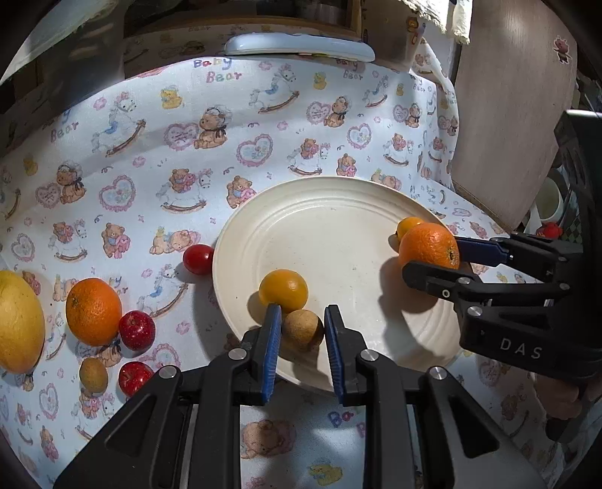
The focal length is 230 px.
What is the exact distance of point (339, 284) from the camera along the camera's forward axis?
0.16 meters

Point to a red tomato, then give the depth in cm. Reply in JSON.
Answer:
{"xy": [198, 258], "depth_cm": 15.6}

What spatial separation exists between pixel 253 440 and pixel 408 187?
13.03 inches

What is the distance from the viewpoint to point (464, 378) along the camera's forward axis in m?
0.12

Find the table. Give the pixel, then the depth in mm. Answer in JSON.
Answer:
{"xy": [263, 124], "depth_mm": 184}

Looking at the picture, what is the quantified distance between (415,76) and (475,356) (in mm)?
340

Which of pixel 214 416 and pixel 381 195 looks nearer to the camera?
pixel 214 416

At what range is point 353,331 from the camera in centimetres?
9.1

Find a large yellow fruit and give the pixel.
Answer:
(19, 324)

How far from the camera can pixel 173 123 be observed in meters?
0.14

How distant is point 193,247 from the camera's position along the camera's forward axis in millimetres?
159

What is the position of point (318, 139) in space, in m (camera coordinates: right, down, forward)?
(0.020, -0.119, 0.226)

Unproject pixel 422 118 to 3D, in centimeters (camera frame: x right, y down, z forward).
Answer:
(17.8, -19.3, 26.0)

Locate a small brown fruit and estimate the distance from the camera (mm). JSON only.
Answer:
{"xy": [303, 330], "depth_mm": 114}

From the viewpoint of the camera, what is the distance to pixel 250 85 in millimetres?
148

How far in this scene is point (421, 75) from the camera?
26.0cm

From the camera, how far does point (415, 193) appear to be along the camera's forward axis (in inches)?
12.47

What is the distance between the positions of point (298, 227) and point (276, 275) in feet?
0.23

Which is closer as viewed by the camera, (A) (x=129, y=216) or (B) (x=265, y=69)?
(B) (x=265, y=69)

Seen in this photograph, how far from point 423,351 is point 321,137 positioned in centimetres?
22.1

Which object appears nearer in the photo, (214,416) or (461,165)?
(214,416)
